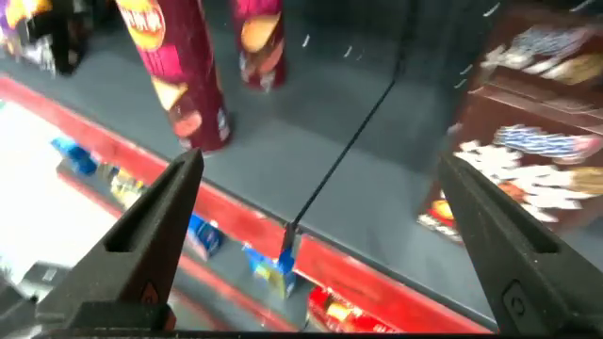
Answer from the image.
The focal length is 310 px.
Is it the brown biscuit box near (528, 169) or the surface at (358, 289) that's farther from the camera? Answer in a sentence. -> The surface at (358, 289) is further.
distance camera the surface at (581, 123)
(in metres) Roughly is fine. Tell me briefly. -> Somewhere near 0.17 m.
Work out how far the surface at (138, 211) is from the camera's viewpoint. (in metres) Roughly is fine. Tell me briefly. -> About 0.09 m from the camera.
Find the distance between the brown biscuit box near (528, 169) and the surface at (573, 274). (in metres) Roughly is fine. Tell me briefly. -> Best guess: 0.16 m.
Estimate the distance from the camera to the surface at (573, 274). (in metres) Roughly is fine. Tell me briefly. -> Maybe 0.07 m.
Find the depth of the surface at (119, 27). (in metres) Roughly is fine. Tell me briefly. -> Depth: 0.57 m.
Measure how far the surface at (581, 123) and the surface at (358, 289) are from each other. (in metres) Roughly is fine. Tell me briefly. -> Roughly 0.20 m.
